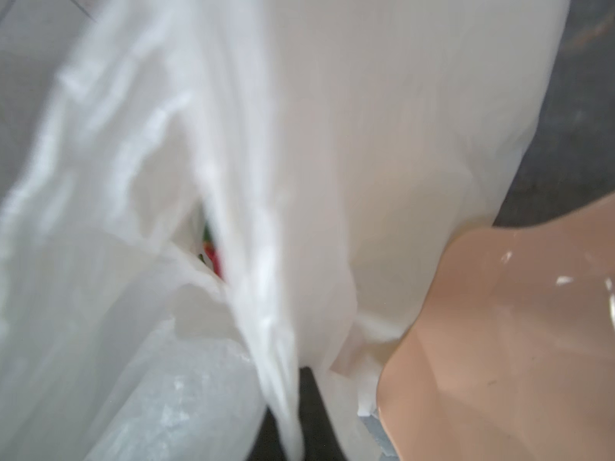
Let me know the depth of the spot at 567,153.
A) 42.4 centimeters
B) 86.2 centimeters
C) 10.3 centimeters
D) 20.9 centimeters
D
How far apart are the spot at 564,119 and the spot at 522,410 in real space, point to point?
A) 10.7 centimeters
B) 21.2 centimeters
B
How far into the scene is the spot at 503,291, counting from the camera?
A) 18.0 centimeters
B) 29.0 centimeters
A
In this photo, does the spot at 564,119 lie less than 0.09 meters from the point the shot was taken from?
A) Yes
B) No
B
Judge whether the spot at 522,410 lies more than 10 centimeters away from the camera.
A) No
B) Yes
B
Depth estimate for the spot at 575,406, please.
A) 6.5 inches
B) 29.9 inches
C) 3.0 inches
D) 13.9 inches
A
